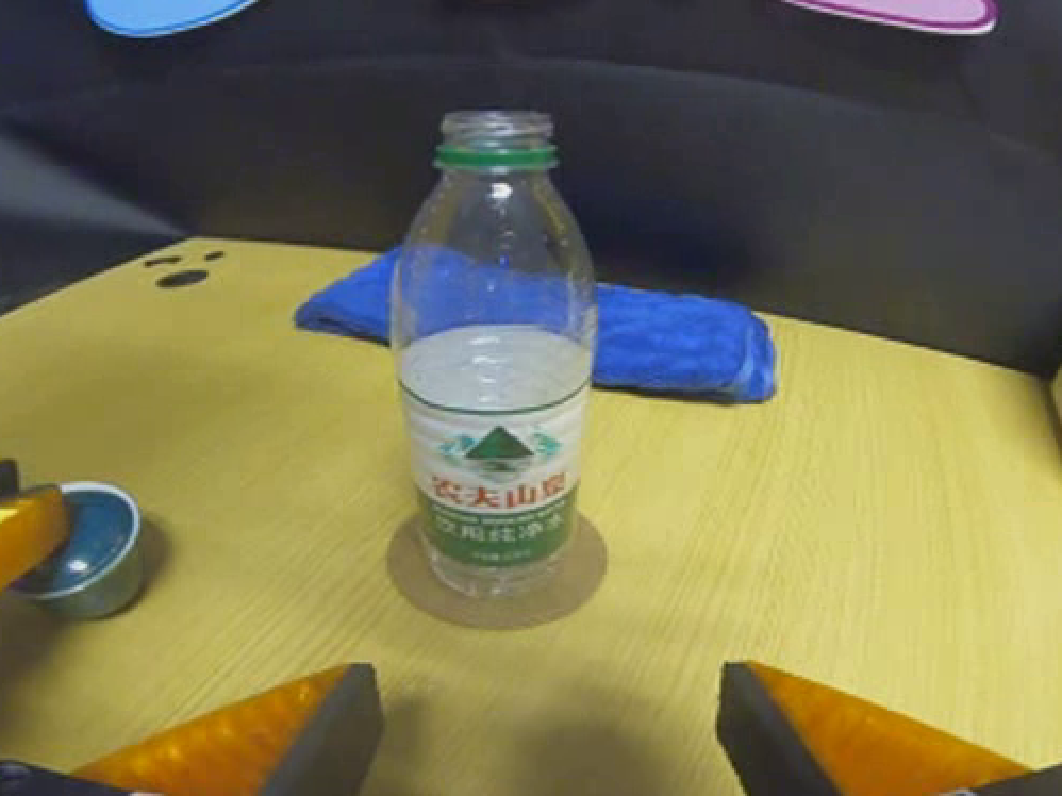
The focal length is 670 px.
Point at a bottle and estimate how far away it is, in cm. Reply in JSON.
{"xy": [494, 269], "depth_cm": 17.6}
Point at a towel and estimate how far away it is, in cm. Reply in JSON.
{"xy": [684, 343], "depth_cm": 42.2}
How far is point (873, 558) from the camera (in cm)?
31.3
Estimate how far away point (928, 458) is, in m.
0.38
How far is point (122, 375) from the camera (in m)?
0.42
